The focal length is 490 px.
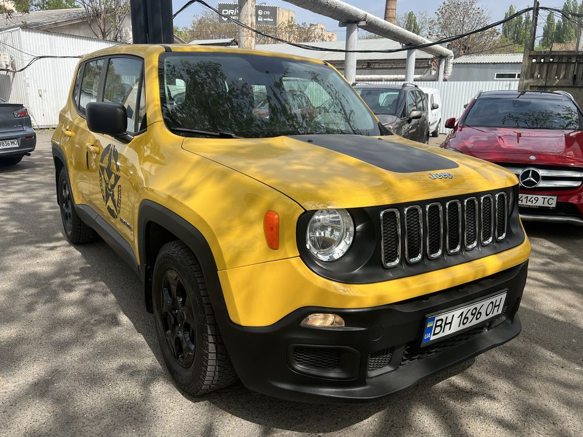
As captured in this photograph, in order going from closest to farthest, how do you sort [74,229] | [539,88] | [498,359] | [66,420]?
[66,420] → [498,359] → [74,229] → [539,88]

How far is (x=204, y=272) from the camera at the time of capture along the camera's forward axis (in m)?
2.15

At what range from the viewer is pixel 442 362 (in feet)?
7.38

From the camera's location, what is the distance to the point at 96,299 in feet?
12.3

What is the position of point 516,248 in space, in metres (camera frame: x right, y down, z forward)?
(1.19, 0.16, 2.57)

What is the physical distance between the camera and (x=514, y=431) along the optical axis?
239 centimetres

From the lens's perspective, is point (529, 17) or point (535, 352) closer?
point (535, 352)

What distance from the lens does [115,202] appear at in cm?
332

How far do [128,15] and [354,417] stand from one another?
1056 inches

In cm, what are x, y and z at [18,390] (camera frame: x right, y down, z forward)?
(-147, 93, 260)

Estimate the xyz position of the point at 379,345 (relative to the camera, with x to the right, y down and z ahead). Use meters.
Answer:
(0.36, 0.52, 1.99)

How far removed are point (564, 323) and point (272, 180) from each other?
2.72m

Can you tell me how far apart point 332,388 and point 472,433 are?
2.82 ft

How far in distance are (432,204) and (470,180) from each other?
0.37 metres

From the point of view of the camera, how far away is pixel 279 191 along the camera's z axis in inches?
79.2

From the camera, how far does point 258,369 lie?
2.05 metres

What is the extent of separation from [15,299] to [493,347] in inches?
133

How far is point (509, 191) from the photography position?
8.65 ft

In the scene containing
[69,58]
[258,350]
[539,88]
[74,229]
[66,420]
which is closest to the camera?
[258,350]

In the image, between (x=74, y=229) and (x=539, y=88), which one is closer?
(x=74, y=229)

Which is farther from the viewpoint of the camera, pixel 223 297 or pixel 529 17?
pixel 529 17

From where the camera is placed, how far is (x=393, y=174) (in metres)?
2.25

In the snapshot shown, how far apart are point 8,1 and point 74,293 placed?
33.9 m
